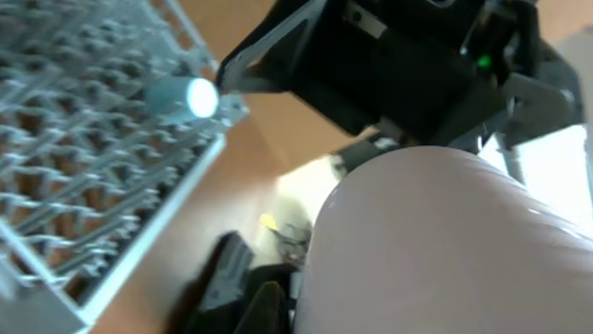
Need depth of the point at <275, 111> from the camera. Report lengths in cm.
It's roughly 101.7cm from the lens.

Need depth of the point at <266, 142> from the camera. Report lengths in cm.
It's roughly 104.0cm from the lens.

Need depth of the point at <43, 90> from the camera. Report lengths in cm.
It's roughly 50.0cm from the lens.

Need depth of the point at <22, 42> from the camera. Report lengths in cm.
It's roughly 50.0cm from the lens.

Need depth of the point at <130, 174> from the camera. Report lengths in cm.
It's roughly 57.0cm from the lens.

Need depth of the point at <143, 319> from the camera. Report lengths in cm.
It's roughly 51.7cm from the lens.

